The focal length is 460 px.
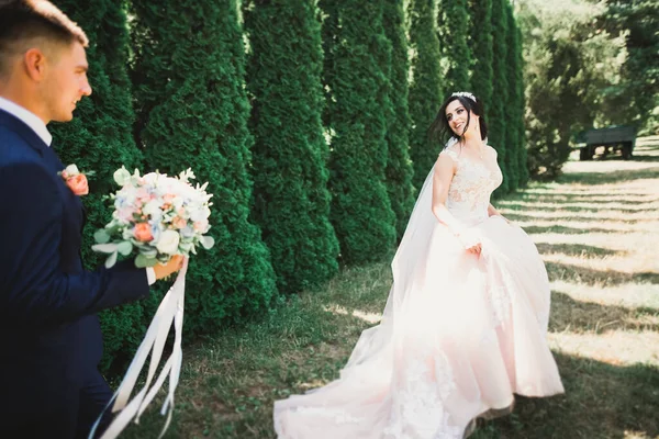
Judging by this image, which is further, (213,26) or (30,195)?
(213,26)

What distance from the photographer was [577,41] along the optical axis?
20.7 metres

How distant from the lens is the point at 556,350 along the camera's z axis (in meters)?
3.94

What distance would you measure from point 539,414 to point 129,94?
3.91 meters

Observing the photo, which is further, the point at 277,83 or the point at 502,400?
the point at 277,83

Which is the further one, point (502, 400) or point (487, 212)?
point (487, 212)

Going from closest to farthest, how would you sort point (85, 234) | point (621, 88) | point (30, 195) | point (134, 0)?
point (30, 195)
point (85, 234)
point (134, 0)
point (621, 88)

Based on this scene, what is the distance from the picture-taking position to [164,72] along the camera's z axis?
4301 mm

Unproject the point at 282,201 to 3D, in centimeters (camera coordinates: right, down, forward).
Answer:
(-57, -22, 566)

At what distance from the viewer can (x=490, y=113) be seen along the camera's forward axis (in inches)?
557

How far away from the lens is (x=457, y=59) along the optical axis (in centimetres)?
1120

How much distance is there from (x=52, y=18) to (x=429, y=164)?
8.66 m

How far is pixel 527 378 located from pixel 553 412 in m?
0.46

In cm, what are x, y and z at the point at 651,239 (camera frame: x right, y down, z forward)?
(540, 34, 770)

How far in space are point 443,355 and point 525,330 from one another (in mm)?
531

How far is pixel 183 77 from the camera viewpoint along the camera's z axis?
4316 mm

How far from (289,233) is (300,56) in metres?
2.19

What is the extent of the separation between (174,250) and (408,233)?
84.9 inches

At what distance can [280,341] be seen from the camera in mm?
4340

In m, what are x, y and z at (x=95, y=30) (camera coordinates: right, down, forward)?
(-1.80, -1.46, 3.54)

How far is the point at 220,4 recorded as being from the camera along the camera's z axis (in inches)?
176

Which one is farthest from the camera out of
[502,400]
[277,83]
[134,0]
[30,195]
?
[277,83]

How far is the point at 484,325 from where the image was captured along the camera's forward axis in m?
2.89
